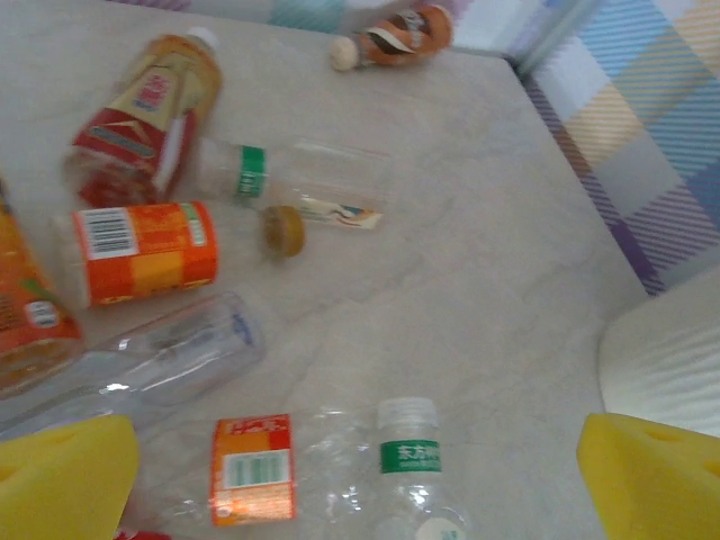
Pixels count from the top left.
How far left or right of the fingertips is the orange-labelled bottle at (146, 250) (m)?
Should be 0.121 m to the left.
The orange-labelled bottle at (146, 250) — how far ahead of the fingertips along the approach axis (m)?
0.169 m along the approach axis.
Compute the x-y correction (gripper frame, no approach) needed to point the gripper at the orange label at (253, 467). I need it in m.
Shift 0.051 m to the left and 0.114 m down.
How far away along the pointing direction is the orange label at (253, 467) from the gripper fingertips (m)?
0.088 m ahead.
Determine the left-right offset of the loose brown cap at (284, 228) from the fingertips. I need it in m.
Probably 0.051 m to the left.
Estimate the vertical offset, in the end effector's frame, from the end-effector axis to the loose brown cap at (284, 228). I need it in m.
The up/down offset of the loose brown cap at (284, 228) from the tool axis, in the tool frame, is 0.041 m down.
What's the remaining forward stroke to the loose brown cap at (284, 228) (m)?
0.236 m more.
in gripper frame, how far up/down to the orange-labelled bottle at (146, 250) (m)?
The up/down offset of the orange-labelled bottle at (146, 250) from the tool axis, in the gripper's frame, is 0.029 m down.
